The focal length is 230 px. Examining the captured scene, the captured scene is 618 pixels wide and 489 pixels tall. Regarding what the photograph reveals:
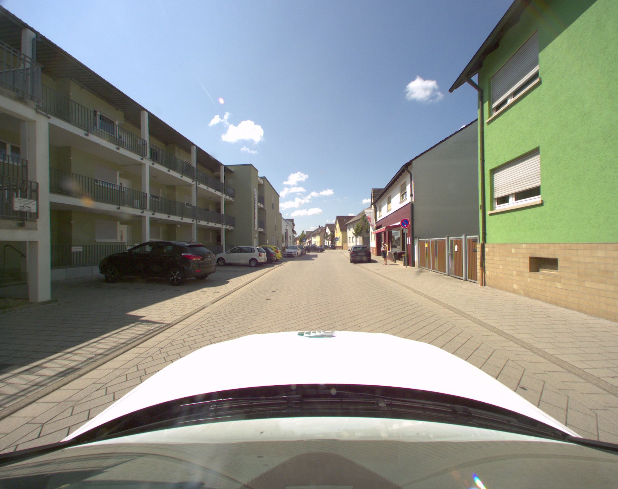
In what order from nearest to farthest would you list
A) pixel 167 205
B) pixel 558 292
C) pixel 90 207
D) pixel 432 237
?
pixel 558 292, pixel 90 207, pixel 432 237, pixel 167 205

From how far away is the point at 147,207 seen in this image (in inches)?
539

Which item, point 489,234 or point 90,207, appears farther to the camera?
point 90,207

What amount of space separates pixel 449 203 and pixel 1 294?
19.0m

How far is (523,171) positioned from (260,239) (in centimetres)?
2684

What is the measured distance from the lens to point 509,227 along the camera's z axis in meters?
6.59

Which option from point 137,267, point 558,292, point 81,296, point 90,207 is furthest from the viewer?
point 90,207

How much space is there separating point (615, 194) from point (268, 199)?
30172 millimetres

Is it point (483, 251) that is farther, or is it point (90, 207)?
point (90, 207)

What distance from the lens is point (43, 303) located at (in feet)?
19.1

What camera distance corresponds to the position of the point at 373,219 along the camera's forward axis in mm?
28152

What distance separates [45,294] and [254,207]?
20.8 meters

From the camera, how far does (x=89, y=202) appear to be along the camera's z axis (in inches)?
410

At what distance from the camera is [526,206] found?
6.04m

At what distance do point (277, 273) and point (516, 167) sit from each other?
1025 cm

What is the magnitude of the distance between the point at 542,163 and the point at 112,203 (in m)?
18.5

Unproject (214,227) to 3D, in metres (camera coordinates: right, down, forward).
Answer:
(-9.48, -1.50, 22.17)

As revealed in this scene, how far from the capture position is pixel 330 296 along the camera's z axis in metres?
6.63

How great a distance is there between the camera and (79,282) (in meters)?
8.72

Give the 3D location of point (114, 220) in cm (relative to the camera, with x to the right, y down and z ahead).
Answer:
(-1145, -129, 1332)

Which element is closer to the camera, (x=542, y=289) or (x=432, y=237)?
(x=542, y=289)

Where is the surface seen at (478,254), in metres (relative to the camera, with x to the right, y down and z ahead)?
(5.67, 0.37, 7.94)

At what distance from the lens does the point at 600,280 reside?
14.2 ft
